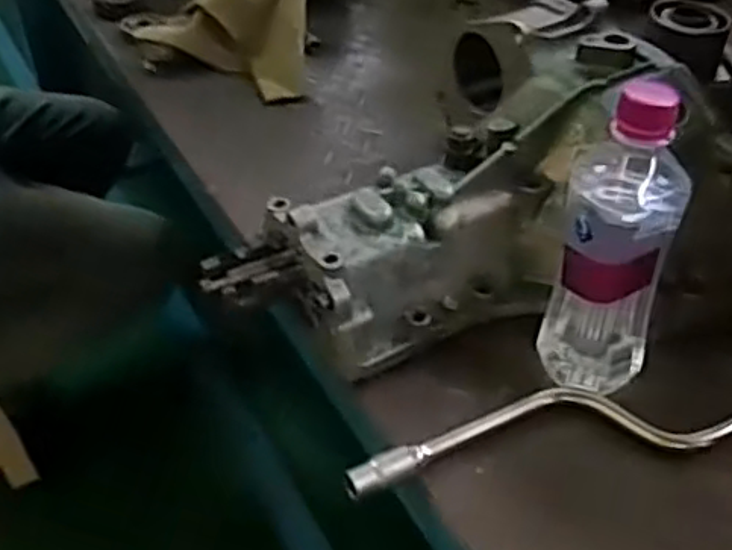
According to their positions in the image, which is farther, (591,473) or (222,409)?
(222,409)

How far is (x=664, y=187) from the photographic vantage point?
468 mm

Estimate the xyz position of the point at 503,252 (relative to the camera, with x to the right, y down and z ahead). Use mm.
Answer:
(97, -16, 597)

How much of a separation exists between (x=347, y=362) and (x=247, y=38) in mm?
503

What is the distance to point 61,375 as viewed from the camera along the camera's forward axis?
52.69 inches

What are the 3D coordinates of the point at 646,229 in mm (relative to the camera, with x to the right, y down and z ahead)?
(155, -25, 471)

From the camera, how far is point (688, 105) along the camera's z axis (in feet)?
1.946

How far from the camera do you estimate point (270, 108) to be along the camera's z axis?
875mm

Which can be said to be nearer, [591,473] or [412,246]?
[591,473]

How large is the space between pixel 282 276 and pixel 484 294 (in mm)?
142

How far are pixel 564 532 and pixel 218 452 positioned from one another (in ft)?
3.229

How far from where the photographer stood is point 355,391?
1.817 feet

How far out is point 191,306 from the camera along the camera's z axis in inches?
53.51

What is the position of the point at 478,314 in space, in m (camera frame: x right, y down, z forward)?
(0.077, 0.027, 0.584)

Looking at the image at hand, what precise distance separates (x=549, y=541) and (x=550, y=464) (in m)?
0.053

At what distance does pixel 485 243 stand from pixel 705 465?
7.87 inches

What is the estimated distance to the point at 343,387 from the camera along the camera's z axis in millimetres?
558

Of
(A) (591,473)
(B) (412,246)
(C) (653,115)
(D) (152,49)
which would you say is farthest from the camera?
(D) (152,49)

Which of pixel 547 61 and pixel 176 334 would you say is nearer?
pixel 547 61

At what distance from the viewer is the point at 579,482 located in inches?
19.35

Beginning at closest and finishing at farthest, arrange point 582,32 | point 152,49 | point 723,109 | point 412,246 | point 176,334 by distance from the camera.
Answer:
point 412,246
point 582,32
point 723,109
point 152,49
point 176,334

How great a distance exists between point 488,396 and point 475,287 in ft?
0.260

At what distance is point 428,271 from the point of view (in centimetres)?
56.9
